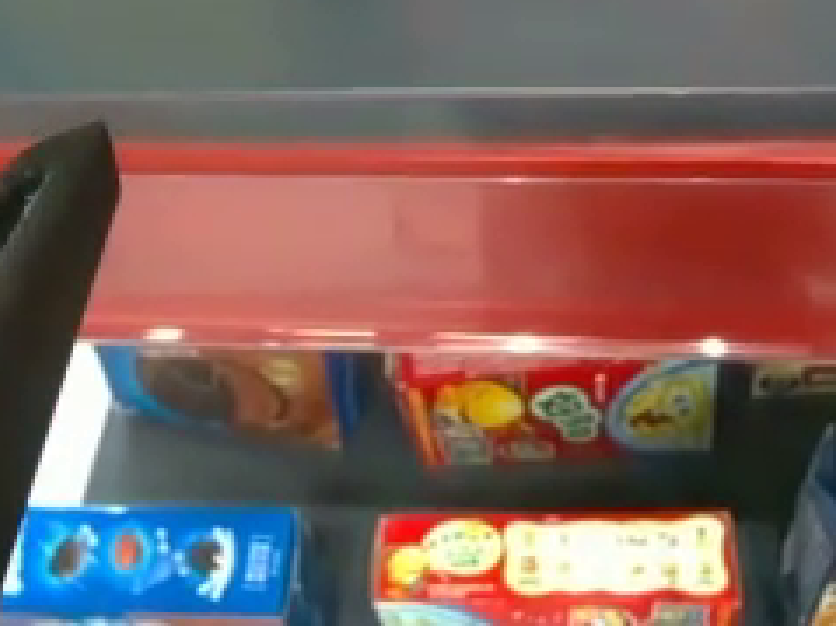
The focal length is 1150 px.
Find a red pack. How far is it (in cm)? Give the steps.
Location: (501, 407)
Endpoints: (404, 409), (711, 409)
Apparent span = 711 − 404 = 307 px
True span ≈ 14.7 cm
Distance = focal length × true span / apparent span = 1150 × 14.7 / 307 = 55.1 cm
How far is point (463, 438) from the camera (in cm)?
55.9
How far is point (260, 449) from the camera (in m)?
0.586
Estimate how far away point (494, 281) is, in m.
0.206
